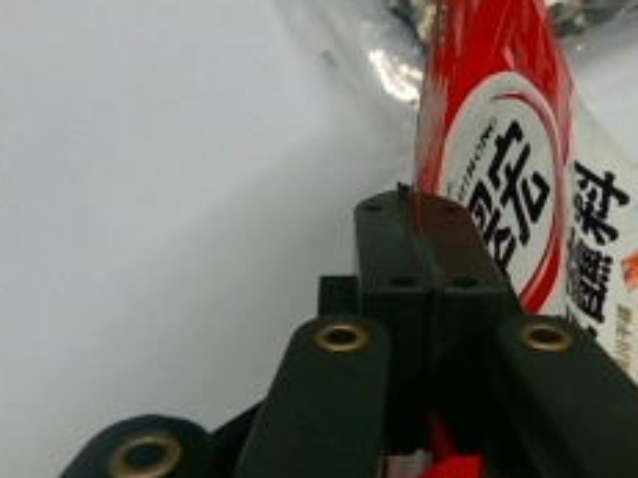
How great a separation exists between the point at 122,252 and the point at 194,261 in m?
0.031

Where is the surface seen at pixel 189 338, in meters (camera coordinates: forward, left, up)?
(0.239, 0.051, -0.039)

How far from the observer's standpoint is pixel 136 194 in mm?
272

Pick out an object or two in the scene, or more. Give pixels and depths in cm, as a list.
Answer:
- white sheet (59,175): 27.9 cm

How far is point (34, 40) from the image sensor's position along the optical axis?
0.320 m

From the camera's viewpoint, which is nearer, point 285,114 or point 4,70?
point 285,114

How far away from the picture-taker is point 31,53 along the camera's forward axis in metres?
0.316

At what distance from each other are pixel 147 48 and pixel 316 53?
3.36 inches

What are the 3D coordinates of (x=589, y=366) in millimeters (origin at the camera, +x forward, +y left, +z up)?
(69, -33, -15)

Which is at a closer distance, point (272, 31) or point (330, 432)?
point (330, 432)

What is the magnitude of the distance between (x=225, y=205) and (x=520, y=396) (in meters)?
0.212

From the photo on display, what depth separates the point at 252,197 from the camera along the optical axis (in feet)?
0.883

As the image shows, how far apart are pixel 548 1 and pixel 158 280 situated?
0.228 metres

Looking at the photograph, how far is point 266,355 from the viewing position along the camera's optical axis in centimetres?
23.4

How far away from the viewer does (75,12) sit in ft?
1.078

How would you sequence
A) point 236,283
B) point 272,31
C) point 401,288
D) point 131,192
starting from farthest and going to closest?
1. point 272,31
2. point 131,192
3. point 236,283
4. point 401,288

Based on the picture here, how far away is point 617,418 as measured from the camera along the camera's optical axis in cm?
6.0

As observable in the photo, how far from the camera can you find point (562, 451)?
5.8cm
